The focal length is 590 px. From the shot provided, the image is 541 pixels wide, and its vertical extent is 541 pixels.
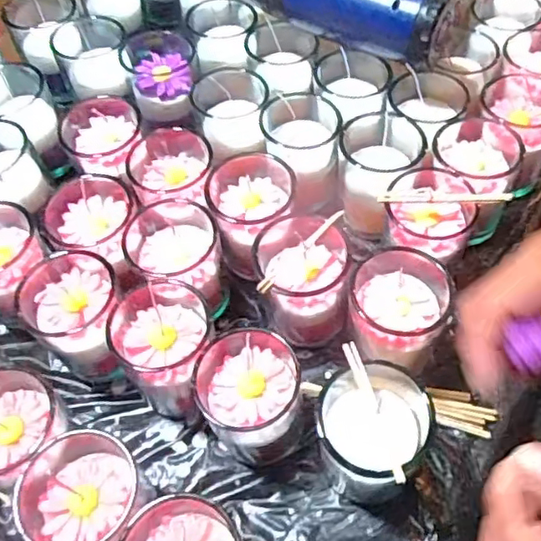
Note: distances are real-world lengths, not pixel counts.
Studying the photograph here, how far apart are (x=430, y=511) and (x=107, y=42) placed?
1.758ft

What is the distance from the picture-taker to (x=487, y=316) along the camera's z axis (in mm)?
271

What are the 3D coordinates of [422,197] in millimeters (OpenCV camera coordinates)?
(123, -59, 476)

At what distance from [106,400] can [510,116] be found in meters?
0.427

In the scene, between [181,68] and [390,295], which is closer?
[390,295]

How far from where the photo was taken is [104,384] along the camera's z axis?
0.490 meters

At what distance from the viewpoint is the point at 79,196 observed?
19.48 inches

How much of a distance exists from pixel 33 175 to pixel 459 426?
1.366 ft

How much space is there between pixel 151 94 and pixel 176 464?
0.338 metres

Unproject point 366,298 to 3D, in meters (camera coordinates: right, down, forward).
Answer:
(0.070, 0.021, 0.428)

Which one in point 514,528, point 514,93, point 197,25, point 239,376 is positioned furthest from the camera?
point 197,25

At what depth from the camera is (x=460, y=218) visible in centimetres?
46.1

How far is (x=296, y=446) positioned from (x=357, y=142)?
0.267 m

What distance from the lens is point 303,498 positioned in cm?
43.2

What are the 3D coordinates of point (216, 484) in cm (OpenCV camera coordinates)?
(-4.0, 15.7, 44.3)

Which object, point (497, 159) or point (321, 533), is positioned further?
point (497, 159)

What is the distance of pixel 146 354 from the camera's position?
1.381ft

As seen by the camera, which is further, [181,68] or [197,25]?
[197,25]

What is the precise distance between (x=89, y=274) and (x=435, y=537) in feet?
1.026

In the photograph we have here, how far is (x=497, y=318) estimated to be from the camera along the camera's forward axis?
26.8 cm

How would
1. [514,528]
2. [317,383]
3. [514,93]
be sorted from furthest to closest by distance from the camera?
[514,93] > [317,383] > [514,528]

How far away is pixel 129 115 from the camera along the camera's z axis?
54.3 cm

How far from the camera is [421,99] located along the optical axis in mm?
552
